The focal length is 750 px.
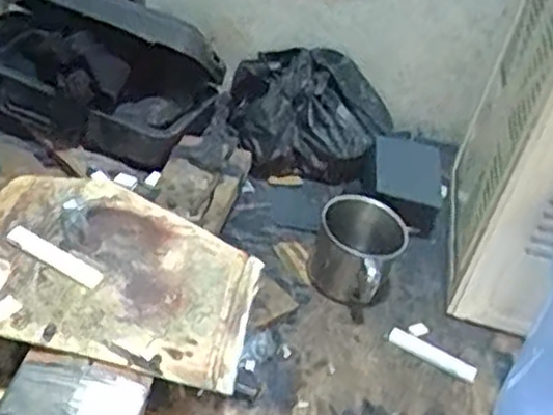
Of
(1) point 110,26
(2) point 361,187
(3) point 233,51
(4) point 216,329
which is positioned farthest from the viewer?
(3) point 233,51

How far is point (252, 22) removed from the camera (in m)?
0.94

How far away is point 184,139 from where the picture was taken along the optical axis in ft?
2.58

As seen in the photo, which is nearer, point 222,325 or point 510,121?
point 222,325

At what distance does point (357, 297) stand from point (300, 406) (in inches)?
5.02

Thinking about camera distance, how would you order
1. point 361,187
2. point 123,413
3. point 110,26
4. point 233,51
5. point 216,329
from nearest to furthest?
point 123,413
point 216,329
point 110,26
point 361,187
point 233,51

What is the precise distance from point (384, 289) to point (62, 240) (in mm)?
318

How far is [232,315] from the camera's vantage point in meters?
0.61

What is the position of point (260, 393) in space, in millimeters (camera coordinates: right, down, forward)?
(-13, 154, 623)

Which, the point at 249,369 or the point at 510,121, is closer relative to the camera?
the point at 249,369

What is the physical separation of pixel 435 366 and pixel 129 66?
0.41m

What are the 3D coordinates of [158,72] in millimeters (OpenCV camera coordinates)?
(-117, -134, 742)

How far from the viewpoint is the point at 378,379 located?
67.2 cm

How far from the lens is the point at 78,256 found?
61.3 cm

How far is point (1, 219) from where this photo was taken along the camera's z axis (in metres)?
0.64

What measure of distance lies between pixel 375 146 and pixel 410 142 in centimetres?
3.8

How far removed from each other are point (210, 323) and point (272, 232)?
0.621ft

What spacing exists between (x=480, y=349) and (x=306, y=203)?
9.29 inches

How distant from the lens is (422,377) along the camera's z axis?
2.228 feet

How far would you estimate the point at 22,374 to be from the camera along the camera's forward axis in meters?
0.54

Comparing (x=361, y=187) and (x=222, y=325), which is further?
(x=361, y=187)

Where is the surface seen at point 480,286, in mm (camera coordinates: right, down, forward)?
(202, 79, 756)

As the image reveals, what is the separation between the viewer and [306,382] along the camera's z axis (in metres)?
0.65
